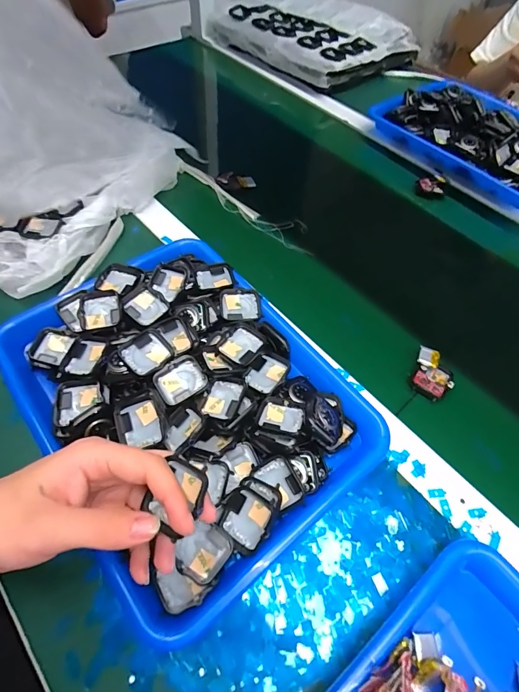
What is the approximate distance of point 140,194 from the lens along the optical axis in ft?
1.621

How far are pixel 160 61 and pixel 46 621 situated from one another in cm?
97.4

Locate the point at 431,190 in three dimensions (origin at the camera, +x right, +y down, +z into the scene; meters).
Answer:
(0.261, -0.236, 0.556)

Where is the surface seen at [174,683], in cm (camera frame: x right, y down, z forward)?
(-5.9, 23.4, 25.8)

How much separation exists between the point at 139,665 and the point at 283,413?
0.682 ft

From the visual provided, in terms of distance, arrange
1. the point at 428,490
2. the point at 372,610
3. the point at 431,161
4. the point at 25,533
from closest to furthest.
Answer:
the point at 25,533 < the point at 372,610 < the point at 428,490 < the point at 431,161

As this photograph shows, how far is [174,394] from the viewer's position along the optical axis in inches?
13.17

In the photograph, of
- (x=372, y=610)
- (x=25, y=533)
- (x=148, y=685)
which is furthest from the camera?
(x=372, y=610)

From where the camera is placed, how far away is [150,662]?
262 millimetres

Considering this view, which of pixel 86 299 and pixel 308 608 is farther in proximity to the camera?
pixel 86 299

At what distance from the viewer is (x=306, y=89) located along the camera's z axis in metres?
0.693

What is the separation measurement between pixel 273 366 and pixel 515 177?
480 millimetres

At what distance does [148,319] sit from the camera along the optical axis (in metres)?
0.368

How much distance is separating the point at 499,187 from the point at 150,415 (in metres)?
0.572

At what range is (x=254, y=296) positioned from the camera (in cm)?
39.6

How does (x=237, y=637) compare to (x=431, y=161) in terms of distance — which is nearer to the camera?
(x=237, y=637)

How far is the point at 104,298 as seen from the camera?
0.366 meters

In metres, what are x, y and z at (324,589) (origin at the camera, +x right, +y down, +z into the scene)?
(0.051, 0.190, 0.289)

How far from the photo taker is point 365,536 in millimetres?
306

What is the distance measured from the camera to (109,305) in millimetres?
366

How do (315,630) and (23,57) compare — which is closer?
(315,630)

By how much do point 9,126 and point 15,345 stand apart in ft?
0.750

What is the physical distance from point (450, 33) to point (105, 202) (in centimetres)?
237.5
